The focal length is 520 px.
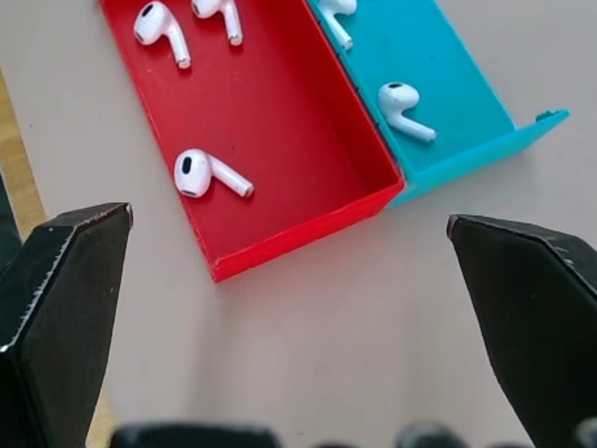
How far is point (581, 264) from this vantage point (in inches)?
2.93

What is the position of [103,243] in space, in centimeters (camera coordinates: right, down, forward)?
(-3.2, 0.3, 8.3)

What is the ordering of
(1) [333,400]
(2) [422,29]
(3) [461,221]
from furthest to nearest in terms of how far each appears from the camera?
(2) [422,29] > (1) [333,400] > (3) [461,221]

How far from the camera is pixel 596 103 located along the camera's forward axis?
0.25 meters

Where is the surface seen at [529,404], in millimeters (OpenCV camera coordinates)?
(35, 27, 83)

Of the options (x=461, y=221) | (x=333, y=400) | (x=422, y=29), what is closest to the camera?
(x=461, y=221)

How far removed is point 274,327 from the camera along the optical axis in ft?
0.66

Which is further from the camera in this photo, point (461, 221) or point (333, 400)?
point (333, 400)

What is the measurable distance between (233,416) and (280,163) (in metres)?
0.10

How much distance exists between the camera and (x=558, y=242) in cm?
7.9

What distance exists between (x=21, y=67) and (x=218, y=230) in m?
0.12

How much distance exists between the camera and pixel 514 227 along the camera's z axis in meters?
0.09

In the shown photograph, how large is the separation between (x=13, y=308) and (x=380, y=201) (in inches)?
5.87

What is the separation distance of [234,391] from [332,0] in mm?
174

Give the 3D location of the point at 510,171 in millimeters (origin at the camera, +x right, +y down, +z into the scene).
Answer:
(93, -23, 234)

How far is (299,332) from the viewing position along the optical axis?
0.660ft

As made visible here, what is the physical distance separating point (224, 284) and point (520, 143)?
0.433 ft

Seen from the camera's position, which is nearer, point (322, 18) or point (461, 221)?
point (461, 221)

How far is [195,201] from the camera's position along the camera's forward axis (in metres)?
0.21

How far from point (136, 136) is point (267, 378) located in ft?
0.37

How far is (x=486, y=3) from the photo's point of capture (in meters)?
0.26

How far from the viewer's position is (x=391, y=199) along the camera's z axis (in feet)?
0.65

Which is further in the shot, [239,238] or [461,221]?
[239,238]
